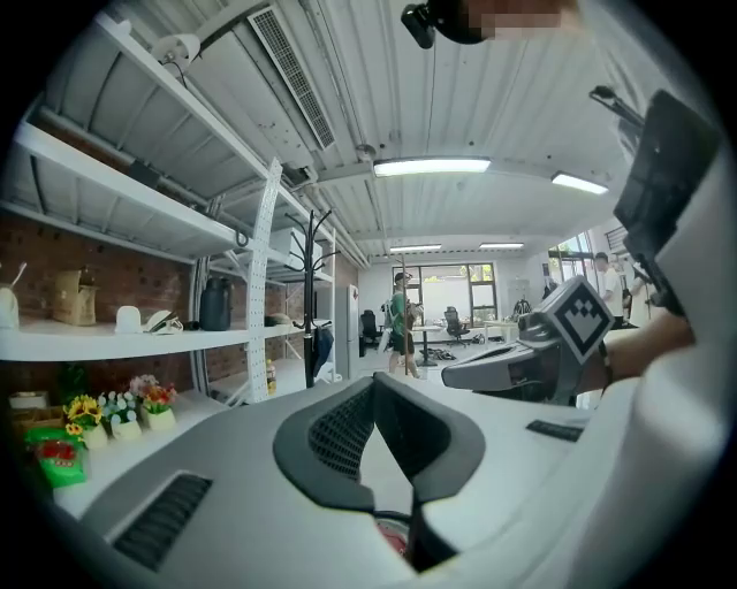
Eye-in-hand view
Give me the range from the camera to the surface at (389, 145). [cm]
157.3 centimeters
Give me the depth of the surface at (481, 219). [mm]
3100 millimeters
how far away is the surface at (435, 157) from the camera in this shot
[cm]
135.2 centimeters
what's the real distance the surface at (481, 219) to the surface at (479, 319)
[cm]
333.2 centimeters
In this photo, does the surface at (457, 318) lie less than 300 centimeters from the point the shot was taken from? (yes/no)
no
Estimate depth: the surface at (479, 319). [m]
5.067 meters
